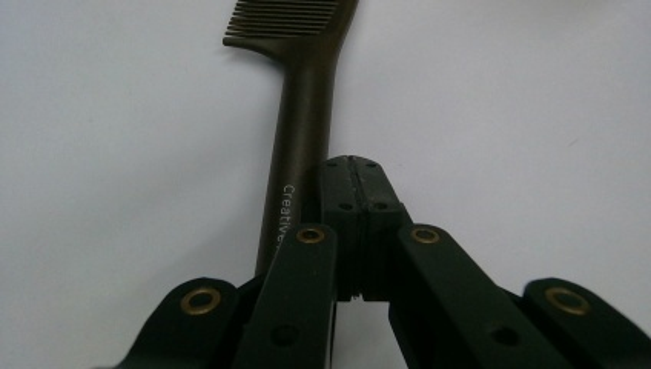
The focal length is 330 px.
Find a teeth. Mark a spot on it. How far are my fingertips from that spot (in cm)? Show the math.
Where the fingertips would meet: at (355, 190), depth: about 11.2 cm
Teeth: at (264, 19), depth: about 13.0 cm
Ahead = object depth - fingertip depth = 13.0 - 11.2 = 1.8 cm
Right of the fingertips: about -3.4 cm
Down from the fingertips: about -6.7 cm
Distance = sqrt(ahead^2 + right^2 + down^2) = sqrt(1.8^2 + (-3.4)^2 + (-6.7)^2) = 7.7 cm
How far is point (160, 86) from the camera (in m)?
0.128
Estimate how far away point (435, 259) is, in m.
0.064
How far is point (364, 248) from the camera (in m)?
0.078
